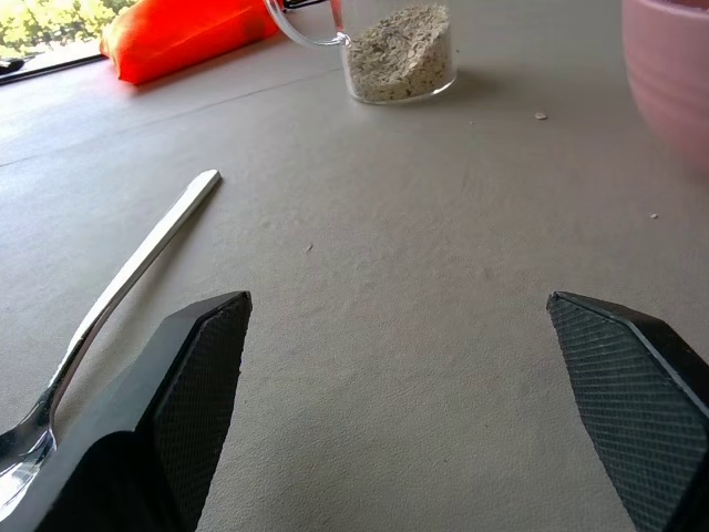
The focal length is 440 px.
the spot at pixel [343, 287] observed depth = 16 centimetres
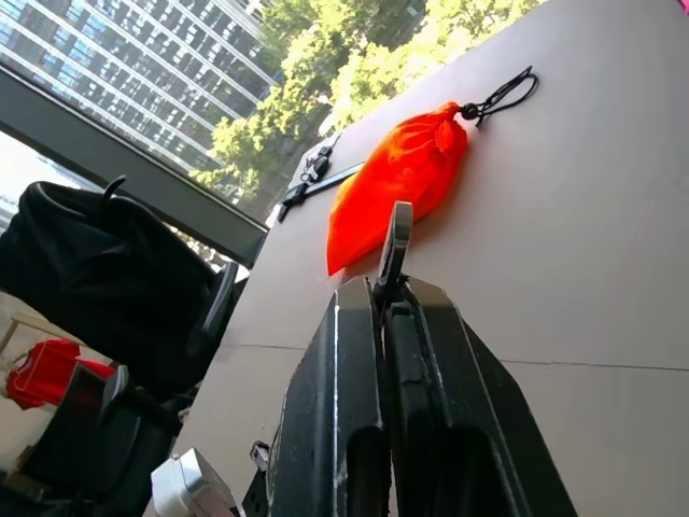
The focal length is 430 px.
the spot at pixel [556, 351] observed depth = 24 centimetres
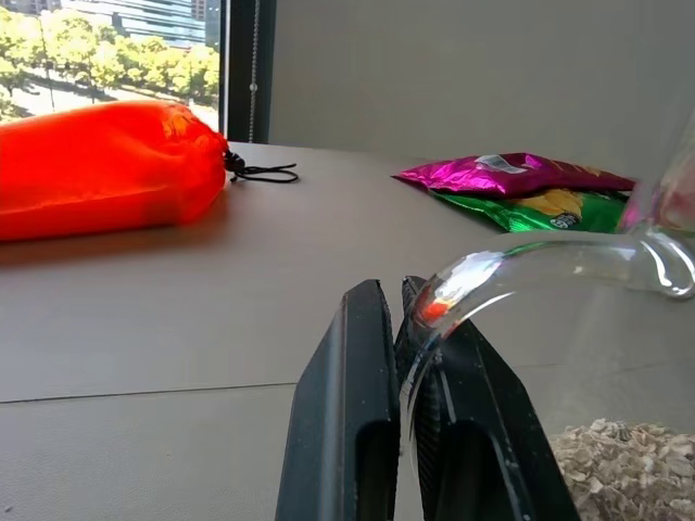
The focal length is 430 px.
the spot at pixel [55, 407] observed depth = 13 centimetres
